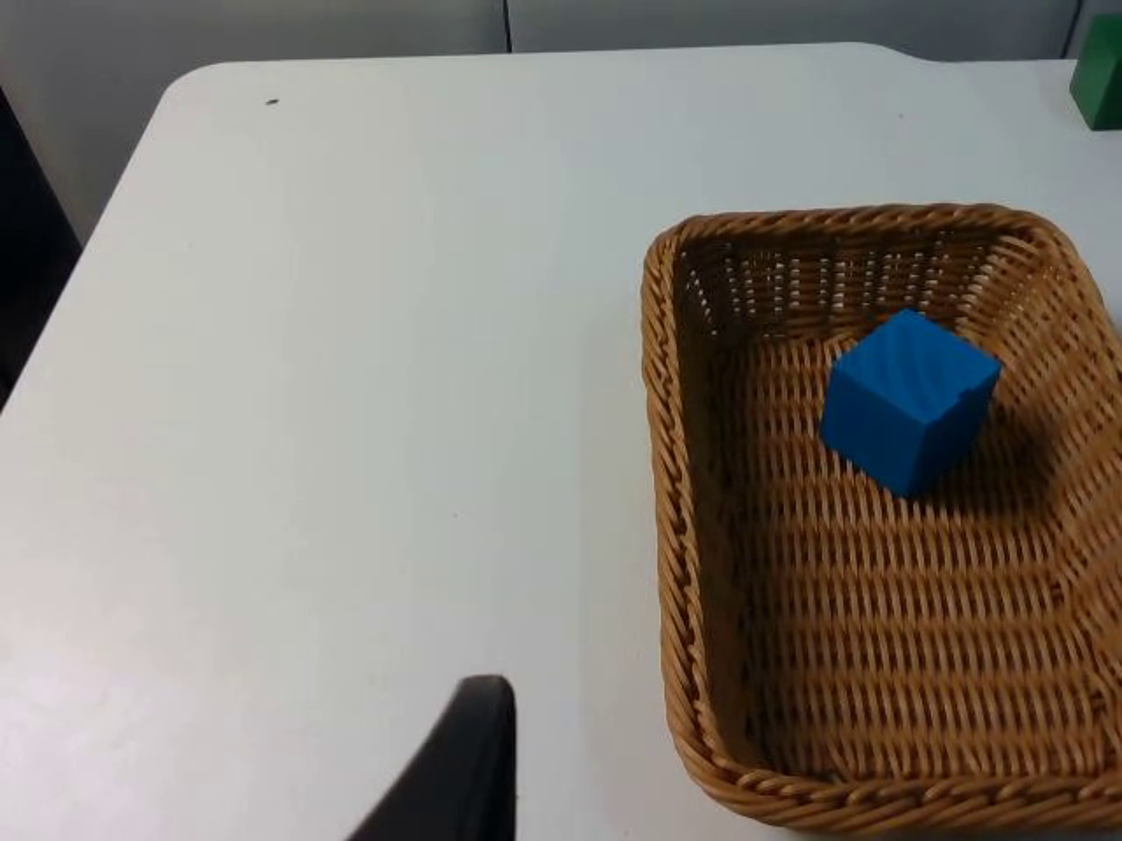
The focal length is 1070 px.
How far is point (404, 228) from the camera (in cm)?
64.6
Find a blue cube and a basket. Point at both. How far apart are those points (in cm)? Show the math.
Blue cube: pixel (908, 393), depth ≈ 44.6 cm
Basket: pixel (886, 661), depth ≈ 42.9 cm
Gap across the image ≈ 10.8 cm
Depth gap = 44.6 − 42.9 = 1.7 cm
Straight-line distance = √(gap across the image² + depth gap²) = √(10.8² + 1.7²) = 10.9 cm
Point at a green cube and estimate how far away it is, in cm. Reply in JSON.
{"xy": [1096, 83], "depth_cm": 65.8}
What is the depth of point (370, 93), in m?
0.748
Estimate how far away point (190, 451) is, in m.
0.537
